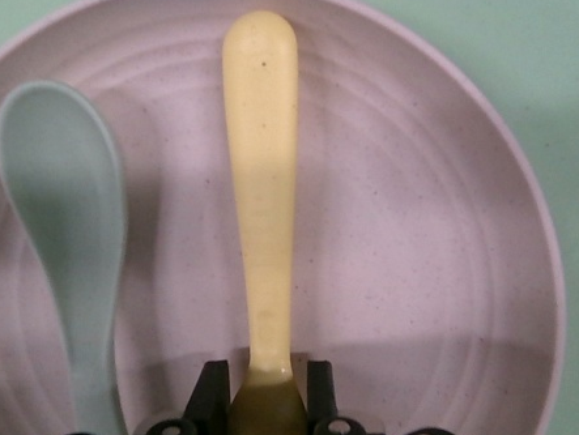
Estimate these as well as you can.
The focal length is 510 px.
what depth is the surface at (225, 383) at
(in centimeters) Reply in plain English.
Answer: Close to 15.3 centimetres.
I'd like to know which is nearer the camera: the surface at (492, 116) or the surface at (128, 363). Reply in plain English.
Answer: The closer one is the surface at (492, 116).
Roughly how far is the surface at (344, 370) from the surface at (492, 116) in the actual scene (centimeters)? Reply in plain English.
Answer: I get 9.2 centimetres.
